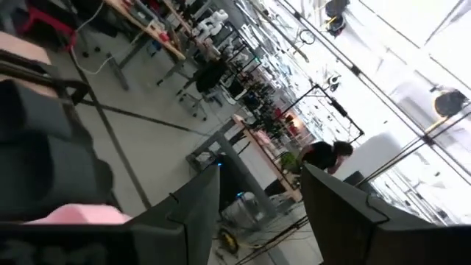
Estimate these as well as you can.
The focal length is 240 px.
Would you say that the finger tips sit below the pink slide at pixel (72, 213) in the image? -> No.
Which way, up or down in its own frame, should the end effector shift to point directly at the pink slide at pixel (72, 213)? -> In the end effector's frame, the vertical direction toward the pink slide at pixel (72, 213) is down.
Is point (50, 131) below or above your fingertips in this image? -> In the image, point (50, 131) is above the fingertips.
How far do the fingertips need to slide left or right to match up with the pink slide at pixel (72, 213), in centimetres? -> The arm's lateral step to align the jaws with the pink slide at pixel (72, 213) is 19.0 cm left.
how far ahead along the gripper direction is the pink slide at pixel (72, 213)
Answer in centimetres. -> Measured along the approach axis, the fingertips are short of the pink slide at pixel (72, 213) by 11.2 cm.
